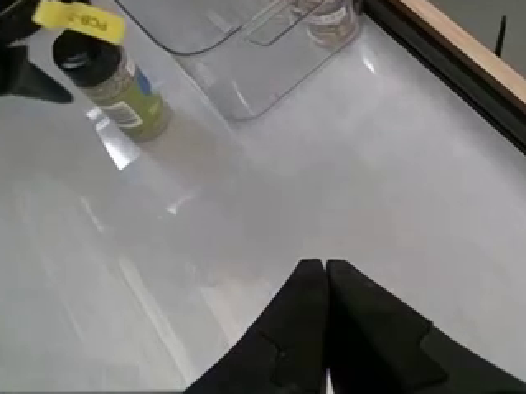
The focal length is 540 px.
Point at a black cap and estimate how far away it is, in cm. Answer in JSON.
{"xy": [88, 56], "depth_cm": 36.7}
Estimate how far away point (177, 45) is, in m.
0.495
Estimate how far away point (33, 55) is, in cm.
53.8
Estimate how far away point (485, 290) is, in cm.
34.6
